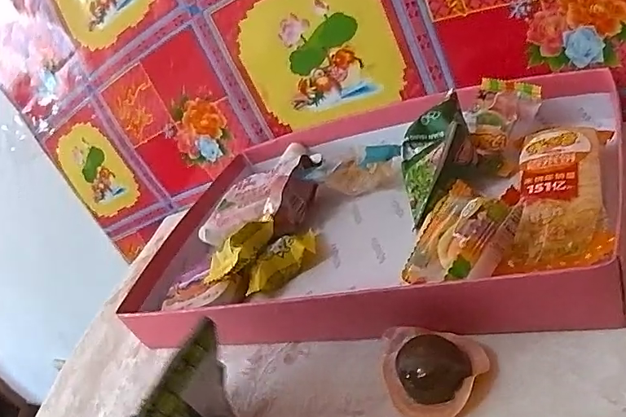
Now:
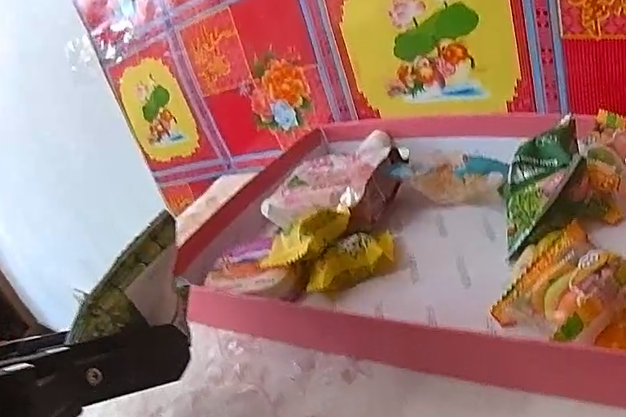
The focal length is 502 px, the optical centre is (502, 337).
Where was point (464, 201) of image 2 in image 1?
[374, 188]
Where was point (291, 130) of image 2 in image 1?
[217, 161]
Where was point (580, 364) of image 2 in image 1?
[473, 298]
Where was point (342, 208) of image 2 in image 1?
[266, 217]
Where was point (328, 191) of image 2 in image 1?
[252, 206]
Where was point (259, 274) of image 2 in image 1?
[205, 291]
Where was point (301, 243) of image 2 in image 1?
[232, 254]
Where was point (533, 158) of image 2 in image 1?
[421, 135]
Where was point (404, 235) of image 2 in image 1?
[326, 230]
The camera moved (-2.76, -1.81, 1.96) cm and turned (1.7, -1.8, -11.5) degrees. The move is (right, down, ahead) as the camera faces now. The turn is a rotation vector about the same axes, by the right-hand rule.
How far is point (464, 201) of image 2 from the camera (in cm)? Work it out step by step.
In image 1: (374, 188)
Lens distortion: too large to triangulate
Depth ≈ 26.7 cm
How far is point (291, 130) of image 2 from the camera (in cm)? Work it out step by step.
In image 1: (217, 161)
Lens distortion: too large to triangulate
Depth ≈ 33.2 cm
